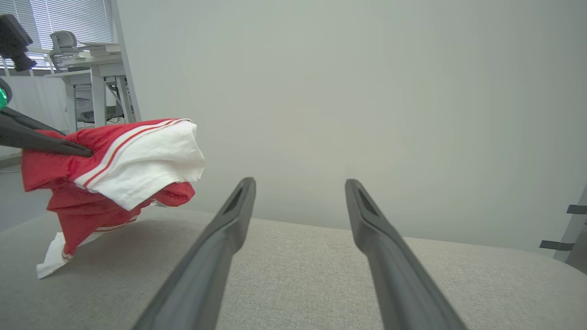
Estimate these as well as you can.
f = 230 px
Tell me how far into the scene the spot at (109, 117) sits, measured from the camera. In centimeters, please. 229.9
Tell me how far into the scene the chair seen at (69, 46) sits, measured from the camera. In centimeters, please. 196.0
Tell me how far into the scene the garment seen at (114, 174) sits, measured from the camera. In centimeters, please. 24.9
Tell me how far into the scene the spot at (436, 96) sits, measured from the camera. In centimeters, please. 44.9
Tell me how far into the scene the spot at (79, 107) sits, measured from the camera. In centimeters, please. 212.4
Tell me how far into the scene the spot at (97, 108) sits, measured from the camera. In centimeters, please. 104.7
